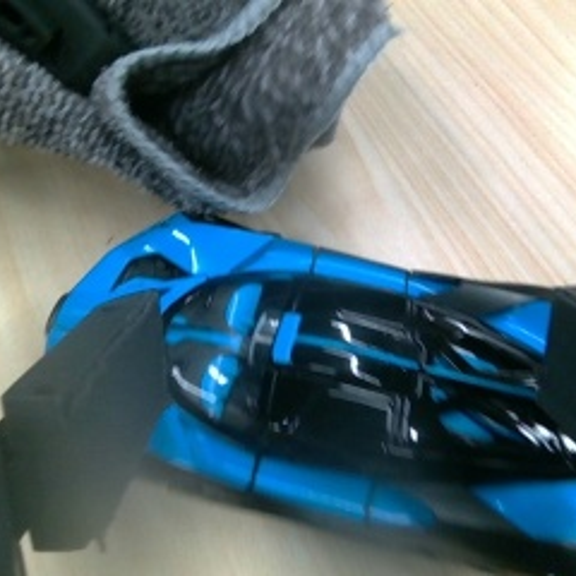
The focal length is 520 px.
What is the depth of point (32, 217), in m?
0.168
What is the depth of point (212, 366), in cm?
11.5
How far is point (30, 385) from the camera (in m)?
0.062
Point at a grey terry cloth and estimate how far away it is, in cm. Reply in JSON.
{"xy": [210, 106], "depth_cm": 12.4}
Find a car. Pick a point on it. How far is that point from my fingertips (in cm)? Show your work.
Where the fingertips would meet: at (347, 318), depth ≈ 11.2 cm
Car: at (346, 409), depth ≈ 11.0 cm
Ahead = object depth - fingertip depth = 11.0 - 11.2 = -0.2 cm
Right of the fingertips ≈ 0.0 cm
Down from the fingertips ≈ 1.9 cm
Distance = √(ahead² + right² + down²) = √((-0.2)² + 0.0² + 1.9²) = 1.9 cm
